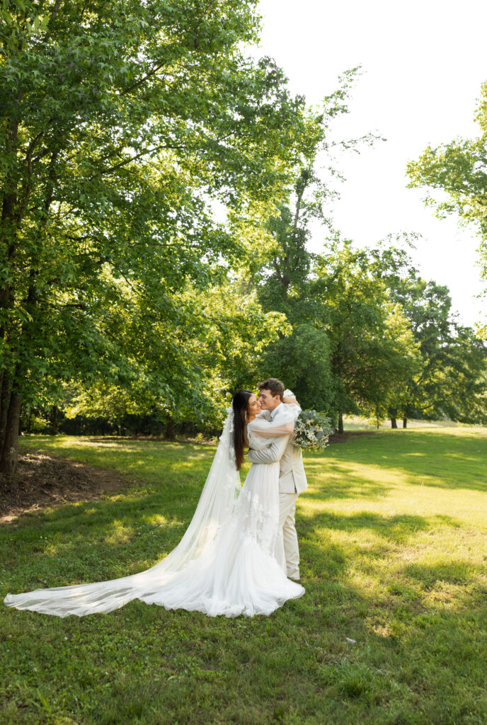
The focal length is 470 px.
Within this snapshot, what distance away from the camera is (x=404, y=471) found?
54.7ft

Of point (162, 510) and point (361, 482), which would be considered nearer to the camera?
point (162, 510)

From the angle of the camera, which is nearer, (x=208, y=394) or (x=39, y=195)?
(x=39, y=195)

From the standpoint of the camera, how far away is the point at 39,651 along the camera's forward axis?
13.7 feet

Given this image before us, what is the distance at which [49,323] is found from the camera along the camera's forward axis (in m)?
9.70

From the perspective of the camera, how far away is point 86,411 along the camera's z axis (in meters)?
21.7

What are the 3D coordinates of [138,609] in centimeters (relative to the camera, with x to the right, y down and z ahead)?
(-115, 269, 509)

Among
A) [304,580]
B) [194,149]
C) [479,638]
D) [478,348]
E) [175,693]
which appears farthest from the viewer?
[478,348]

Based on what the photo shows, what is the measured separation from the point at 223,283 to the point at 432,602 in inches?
326

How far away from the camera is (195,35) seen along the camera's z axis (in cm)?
1041

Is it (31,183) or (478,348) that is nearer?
(31,183)

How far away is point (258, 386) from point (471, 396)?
35.4 metres

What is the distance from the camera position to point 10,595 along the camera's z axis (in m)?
5.23

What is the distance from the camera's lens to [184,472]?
14.1 metres

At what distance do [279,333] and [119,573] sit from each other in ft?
70.5

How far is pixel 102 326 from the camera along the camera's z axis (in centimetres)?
1104

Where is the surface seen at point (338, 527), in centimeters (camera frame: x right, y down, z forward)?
(171, 297, 839)

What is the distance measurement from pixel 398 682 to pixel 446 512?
640 cm

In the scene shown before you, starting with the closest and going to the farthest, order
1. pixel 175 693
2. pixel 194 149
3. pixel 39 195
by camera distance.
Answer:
pixel 175 693 < pixel 39 195 < pixel 194 149

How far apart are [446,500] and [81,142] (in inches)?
453

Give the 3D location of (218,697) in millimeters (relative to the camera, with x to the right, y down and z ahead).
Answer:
(-196, 2605, 3639)

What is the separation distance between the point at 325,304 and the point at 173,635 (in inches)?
1009

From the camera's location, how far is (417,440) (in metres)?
28.6
